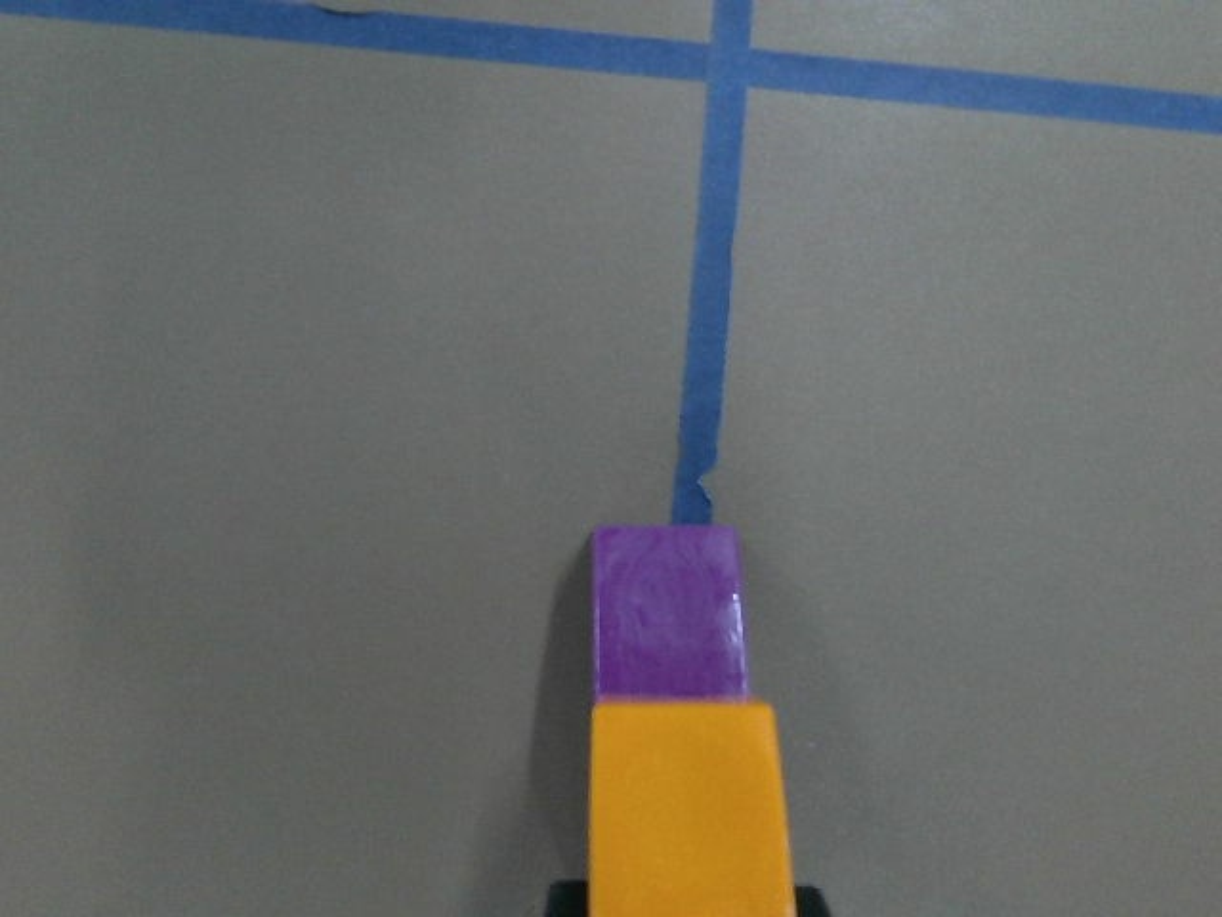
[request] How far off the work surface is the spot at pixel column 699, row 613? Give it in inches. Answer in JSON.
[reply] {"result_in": 0.9}
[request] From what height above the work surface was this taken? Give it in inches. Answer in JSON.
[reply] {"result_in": 8.2}
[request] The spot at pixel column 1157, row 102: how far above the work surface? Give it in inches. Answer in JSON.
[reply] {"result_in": 0.0}
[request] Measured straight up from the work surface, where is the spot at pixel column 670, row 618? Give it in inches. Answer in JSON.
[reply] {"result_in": 0.9}
